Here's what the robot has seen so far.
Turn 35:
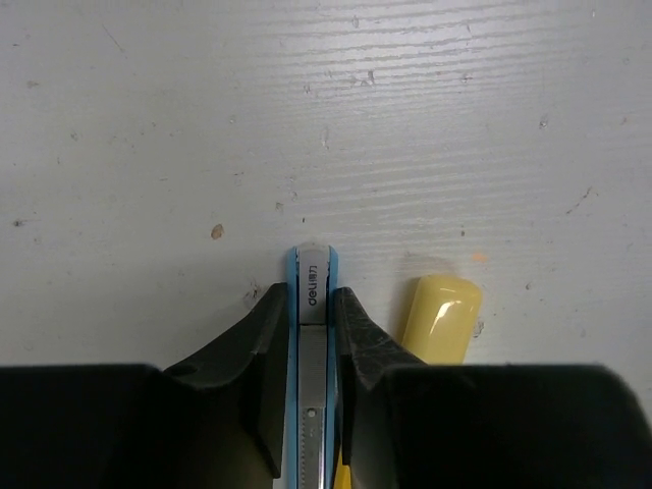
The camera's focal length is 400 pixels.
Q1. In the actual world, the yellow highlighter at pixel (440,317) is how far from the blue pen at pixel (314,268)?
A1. roughly 4.9 cm

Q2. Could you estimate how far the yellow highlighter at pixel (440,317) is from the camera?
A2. roughly 14.2 cm

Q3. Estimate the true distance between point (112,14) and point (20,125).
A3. roughly 5.0 cm

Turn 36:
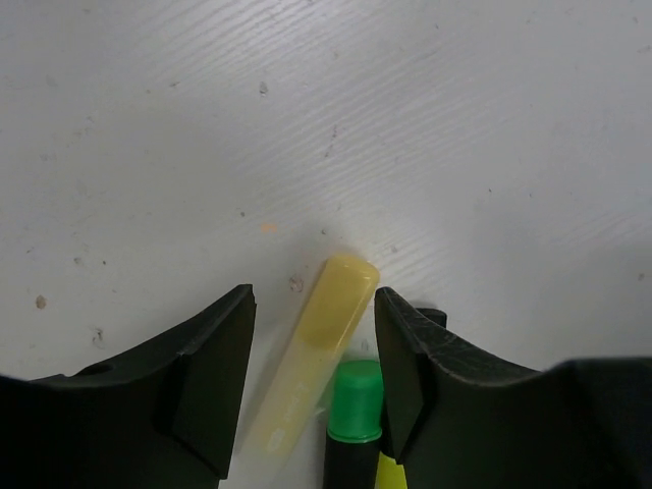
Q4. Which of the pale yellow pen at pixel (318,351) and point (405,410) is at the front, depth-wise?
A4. point (405,410)

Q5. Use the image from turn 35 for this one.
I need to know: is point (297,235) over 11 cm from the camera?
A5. yes

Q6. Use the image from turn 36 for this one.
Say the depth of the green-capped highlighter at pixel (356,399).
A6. roughly 18.1 cm

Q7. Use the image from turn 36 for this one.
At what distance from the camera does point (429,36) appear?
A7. roughly 16.3 cm

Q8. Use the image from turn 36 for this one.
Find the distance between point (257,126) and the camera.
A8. roughly 16.3 cm

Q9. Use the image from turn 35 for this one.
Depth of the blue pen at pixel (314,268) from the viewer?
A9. roughly 14.9 cm

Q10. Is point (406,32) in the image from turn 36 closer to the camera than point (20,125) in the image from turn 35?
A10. no

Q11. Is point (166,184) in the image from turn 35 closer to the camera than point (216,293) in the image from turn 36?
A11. yes

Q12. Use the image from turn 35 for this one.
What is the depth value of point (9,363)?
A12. roughly 14.9 cm

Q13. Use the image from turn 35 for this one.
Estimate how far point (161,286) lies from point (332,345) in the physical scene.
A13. roughly 8.7 cm

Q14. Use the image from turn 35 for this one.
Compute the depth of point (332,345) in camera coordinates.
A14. roughly 8.9 cm

